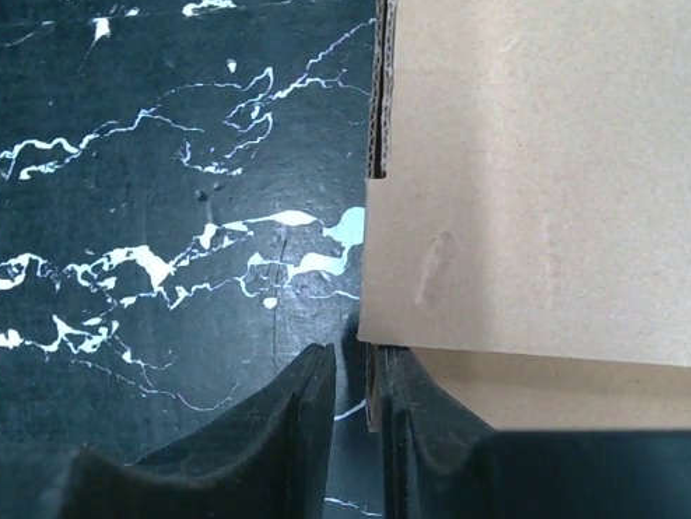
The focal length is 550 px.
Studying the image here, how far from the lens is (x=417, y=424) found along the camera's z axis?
86 millimetres

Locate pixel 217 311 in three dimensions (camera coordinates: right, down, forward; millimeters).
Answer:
(-40, 16, 176)

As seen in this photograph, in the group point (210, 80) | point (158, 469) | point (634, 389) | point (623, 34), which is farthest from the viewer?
point (210, 80)

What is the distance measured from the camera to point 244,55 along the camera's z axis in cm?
17.0

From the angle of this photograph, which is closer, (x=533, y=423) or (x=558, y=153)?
(x=558, y=153)

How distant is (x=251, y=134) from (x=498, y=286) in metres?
0.09

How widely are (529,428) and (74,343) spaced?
0.15m

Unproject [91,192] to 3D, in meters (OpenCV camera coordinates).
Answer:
(-0.080, -0.021, 0.181)

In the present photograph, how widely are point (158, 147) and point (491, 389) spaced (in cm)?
12.4

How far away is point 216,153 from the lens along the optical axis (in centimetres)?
17.3

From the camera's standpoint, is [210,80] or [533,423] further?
[210,80]

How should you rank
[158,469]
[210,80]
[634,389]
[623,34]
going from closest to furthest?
[158,469], [623,34], [634,389], [210,80]

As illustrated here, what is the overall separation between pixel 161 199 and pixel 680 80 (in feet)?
0.48

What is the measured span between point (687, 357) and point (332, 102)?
0.12 meters

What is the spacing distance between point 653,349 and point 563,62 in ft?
0.23

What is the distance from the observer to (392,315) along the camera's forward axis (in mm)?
134

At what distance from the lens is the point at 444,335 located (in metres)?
0.13

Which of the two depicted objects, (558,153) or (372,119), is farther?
(372,119)

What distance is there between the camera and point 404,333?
0.13m

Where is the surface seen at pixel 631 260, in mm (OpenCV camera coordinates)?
(67, 0, 123)

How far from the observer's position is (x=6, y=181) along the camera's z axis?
0.19 m

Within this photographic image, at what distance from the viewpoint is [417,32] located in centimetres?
13.0

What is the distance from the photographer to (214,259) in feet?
0.57
